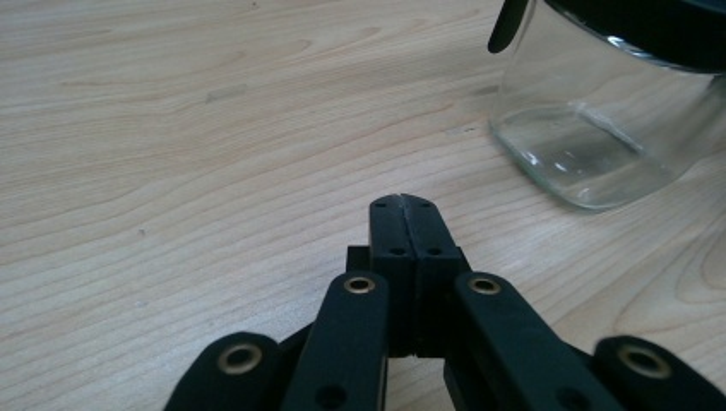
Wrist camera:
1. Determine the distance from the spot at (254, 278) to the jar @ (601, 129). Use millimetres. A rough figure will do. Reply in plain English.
Straight-line distance, the spot at (254, 278) to the jar @ (601, 129): 187 mm.
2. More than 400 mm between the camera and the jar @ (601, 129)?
Nope
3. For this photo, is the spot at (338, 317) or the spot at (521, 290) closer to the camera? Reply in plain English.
Checking the spot at (338, 317) against the spot at (521, 290), the one with less depth is the spot at (338, 317).
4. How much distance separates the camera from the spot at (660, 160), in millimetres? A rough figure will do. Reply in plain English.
The spot at (660, 160) lies at roughly 179 mm from the camera.
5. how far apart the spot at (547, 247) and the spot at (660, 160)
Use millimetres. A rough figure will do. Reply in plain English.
Straight-line distance, the spot at (547, 247) to the spot at (660, 160): 89 mm.
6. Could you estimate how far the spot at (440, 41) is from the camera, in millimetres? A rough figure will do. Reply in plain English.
Along the camera's viewing axis, the spot at (440, 41) is 245 mm out.
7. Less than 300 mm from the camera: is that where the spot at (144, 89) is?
Yep
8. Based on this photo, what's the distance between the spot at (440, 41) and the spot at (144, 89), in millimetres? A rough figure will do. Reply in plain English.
Measured in 3D, the distance from the spot at (440, 41) to the spot at (144, 89) is 183 mm.
